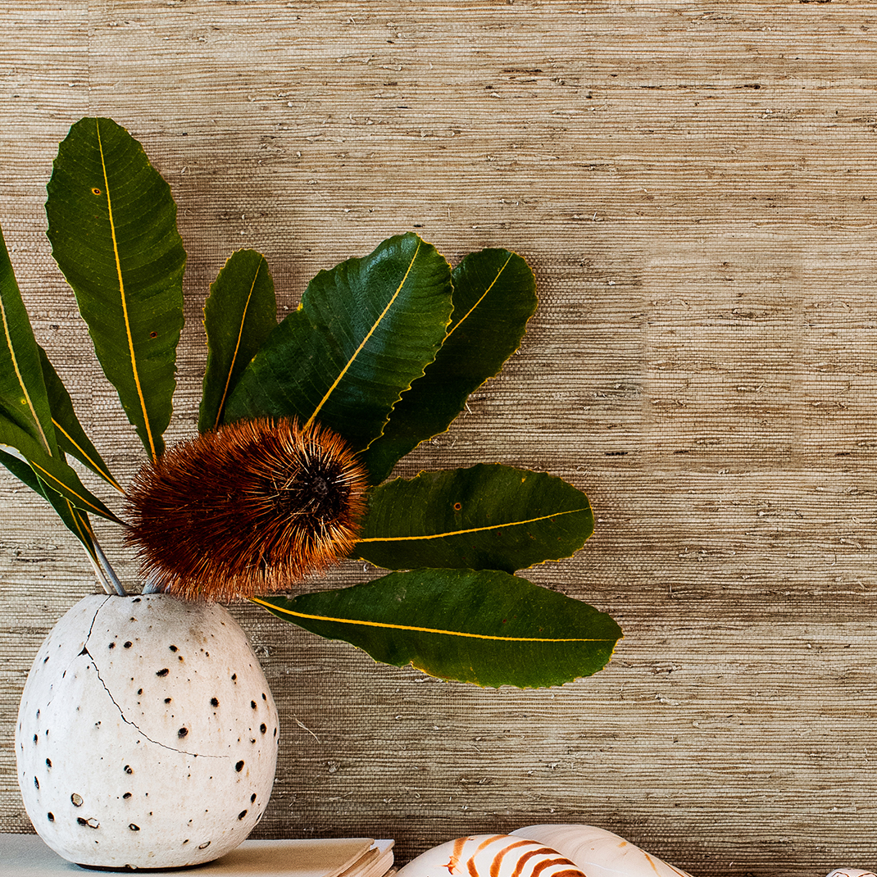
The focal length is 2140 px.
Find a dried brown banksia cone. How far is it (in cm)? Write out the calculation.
Pixel: (247, 508)
Endpoints: (132, 538), (365, 479)
Apparent span = sqrt((365 - 132)**2 + (538 - 479)**2) = 240 px
True span ~ 15.0 cm
Depth = focal length * true span / apparent span = 2140 * 15.0 / 240 = 133.8 cm
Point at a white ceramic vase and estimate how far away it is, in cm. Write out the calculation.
Pixel: (147, 734)
Endpoints: (134, 867), (156, 597)
Apparent span = sqrt((156 - 134)**2 + (867 - 597)**2) = 271 px
True span ~ 17.5 cm
Depth = focal length * true span / apparent span = 2140 * 17.5 / 271 = 138.2 cm
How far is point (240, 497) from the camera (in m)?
1.32
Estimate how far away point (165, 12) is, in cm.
159.9
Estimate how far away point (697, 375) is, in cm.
160.3
